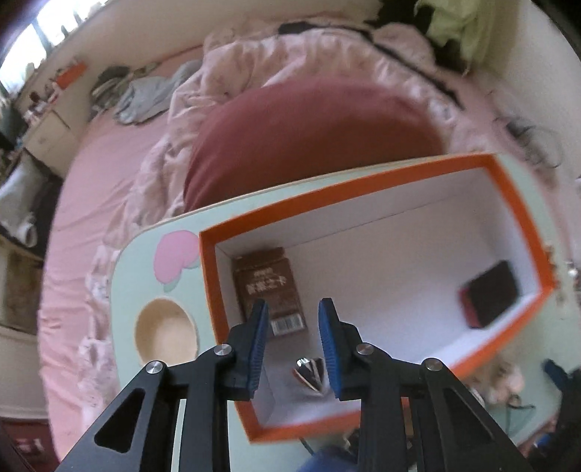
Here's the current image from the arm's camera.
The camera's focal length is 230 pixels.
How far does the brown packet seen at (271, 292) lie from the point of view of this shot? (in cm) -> 14.8 centimeters
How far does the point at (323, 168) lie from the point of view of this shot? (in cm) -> 19.2 centimeters
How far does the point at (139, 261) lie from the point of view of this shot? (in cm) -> 18.1 centimeters
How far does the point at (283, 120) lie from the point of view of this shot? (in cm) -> 19.2 centimeters
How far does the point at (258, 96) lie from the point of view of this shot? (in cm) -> 21.0 centimeters
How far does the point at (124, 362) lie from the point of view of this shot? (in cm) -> 14.6 centimeters
